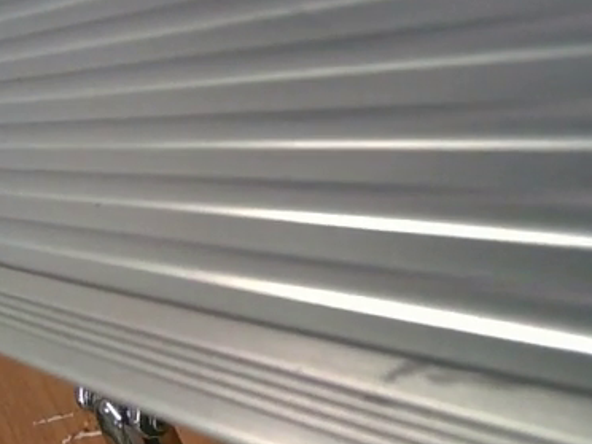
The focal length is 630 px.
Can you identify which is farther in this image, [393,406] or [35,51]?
[35,51]

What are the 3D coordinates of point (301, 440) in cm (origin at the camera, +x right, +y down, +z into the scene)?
(0.0, 1.7, 4.8)

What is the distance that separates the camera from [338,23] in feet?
0.18

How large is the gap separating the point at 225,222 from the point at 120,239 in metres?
0.01

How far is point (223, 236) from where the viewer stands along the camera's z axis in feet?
0.18

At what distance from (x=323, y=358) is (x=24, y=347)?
0.03m

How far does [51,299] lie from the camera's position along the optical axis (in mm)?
64

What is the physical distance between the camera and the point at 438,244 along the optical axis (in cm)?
4.7

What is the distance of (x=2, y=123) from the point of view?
3.03 inches

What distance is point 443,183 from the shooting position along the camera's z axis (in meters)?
0.05

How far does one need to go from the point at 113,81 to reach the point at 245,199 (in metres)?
0.02

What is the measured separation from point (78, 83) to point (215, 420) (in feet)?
0.14

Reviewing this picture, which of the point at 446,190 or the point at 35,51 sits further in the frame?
the point at 35,51

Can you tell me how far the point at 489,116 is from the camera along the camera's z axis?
4.8cm

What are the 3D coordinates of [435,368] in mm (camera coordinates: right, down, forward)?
(10, 11, 45)

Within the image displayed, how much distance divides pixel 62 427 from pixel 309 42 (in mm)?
128

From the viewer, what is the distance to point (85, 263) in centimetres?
6.3

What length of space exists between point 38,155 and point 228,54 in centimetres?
2.7

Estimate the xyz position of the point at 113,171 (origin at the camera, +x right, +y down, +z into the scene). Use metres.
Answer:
(-0.019, -0.005, 0.065)

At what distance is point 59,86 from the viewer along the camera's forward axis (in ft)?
0.24
